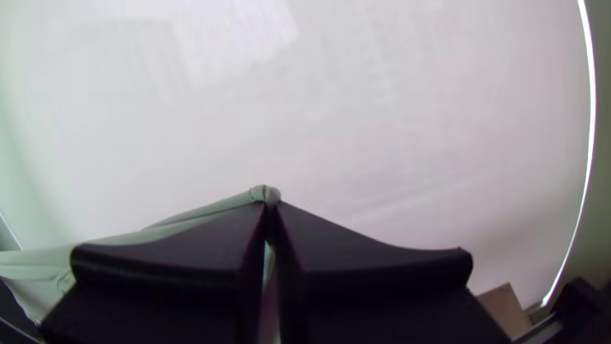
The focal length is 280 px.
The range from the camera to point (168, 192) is 44.8 cm.
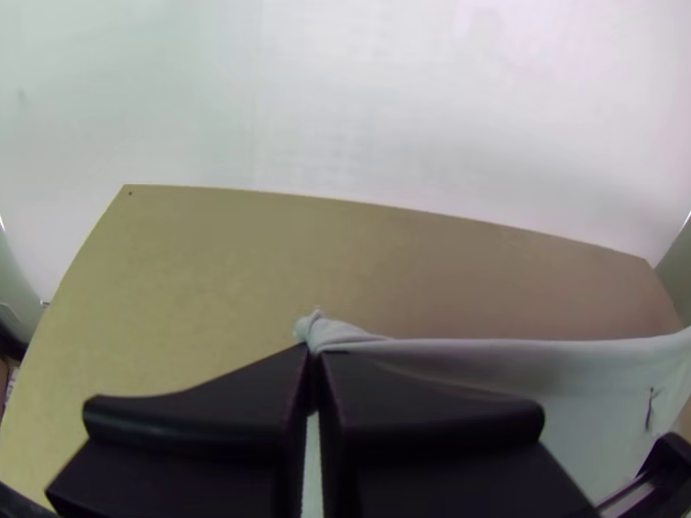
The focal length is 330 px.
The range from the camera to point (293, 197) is 47.1 cm.
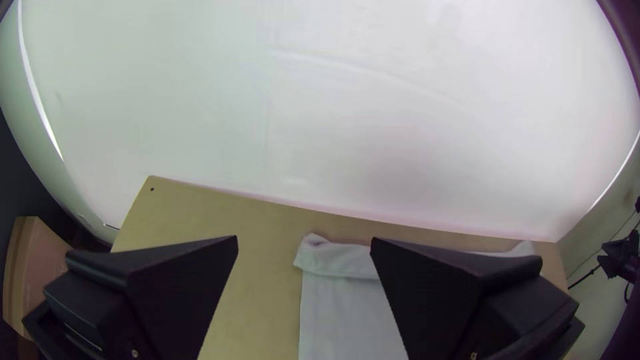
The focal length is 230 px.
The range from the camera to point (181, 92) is 25.2 cm.
